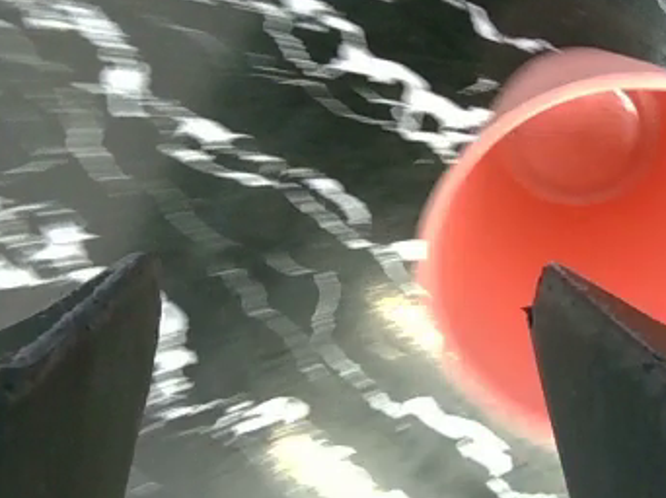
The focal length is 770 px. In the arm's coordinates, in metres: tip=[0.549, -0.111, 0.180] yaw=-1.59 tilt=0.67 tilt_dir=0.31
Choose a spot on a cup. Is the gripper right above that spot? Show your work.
Cup: pixel (653, 211)
Going straight down, the gripper lands at: (444, 139)
Error right in the image ~ 0.075 m
Error up in the image ~ -0.017 m
Image right, in the arm's axes = (cos(yaw), sin(yaw)) = (cos(-1.59), sin(-1.59)) = (-0.019, -1.000)
Image up, in the arm's axes = (-sin(yaw), cos(yaw)) = (1.000, -0.019)
Move = error right * image right + error up * image up = 0.075 * (-0.019, -1.000) + (-0.017) * (1.000, -0.019) = (-0.018, -0.075) m
Goal = tip + move = (0.549, -0.111) + (-0.018, -0.075) = (0.531, -0.186) m
Length of the move = sqrt((-0.018)**2 + (-0.075)**2) = 0.077 m
Lined up (within 0.02 m)? 0.077 >= 0.02, so no
